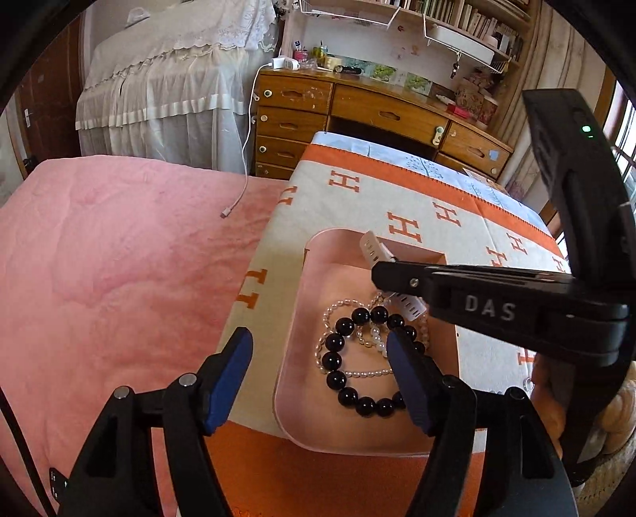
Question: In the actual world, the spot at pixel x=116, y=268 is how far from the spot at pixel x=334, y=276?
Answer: 41.1 centimeters.

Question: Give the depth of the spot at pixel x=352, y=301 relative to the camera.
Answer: 22.3 centimeters.

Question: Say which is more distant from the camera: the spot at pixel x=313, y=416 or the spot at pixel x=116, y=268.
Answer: The spot at pixel x=116, y=268.

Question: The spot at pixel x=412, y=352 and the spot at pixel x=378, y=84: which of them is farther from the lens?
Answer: The spot at pixel x=378, y=84.

